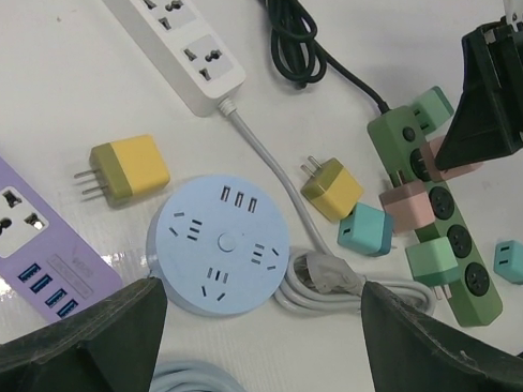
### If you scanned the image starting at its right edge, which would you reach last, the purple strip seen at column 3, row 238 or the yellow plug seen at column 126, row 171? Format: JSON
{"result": "the purple strip"}

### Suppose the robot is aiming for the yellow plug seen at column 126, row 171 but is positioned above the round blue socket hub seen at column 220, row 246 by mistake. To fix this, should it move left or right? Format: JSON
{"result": "left"}

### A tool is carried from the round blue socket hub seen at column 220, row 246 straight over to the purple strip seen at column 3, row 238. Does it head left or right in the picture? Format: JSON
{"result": "left"}

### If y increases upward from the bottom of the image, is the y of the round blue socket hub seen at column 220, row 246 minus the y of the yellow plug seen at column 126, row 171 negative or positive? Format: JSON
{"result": "negative"}

